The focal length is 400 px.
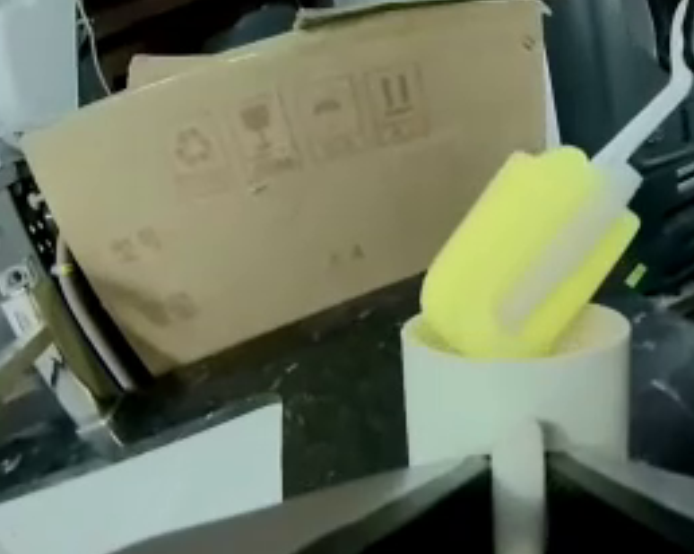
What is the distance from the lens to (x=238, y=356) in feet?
1.425

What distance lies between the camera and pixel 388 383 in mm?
298

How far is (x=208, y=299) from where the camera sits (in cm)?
43.7

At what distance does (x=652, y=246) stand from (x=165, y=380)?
99.6cm

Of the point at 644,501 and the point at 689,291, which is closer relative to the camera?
the point at 644,501

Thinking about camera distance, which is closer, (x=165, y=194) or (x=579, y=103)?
(x=165, y=194)

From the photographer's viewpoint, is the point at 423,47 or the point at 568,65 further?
the point at 568,65

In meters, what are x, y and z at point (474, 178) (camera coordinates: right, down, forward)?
(0.128, -0.103, 0.399)

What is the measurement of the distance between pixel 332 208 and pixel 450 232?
130 millimetres

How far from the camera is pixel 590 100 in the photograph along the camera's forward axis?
2.307 feet

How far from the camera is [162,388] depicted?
17.17 inches

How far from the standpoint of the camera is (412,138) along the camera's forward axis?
0.370m

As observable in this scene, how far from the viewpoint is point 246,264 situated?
42.0 centimetres

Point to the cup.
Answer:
(512, 391)

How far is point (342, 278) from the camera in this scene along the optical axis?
44.0cm

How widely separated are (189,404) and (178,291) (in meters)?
0.112

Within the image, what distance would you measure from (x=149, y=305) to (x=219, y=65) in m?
0.245

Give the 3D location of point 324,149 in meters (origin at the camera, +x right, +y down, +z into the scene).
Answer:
(-0.024, -0.114, 0.368)
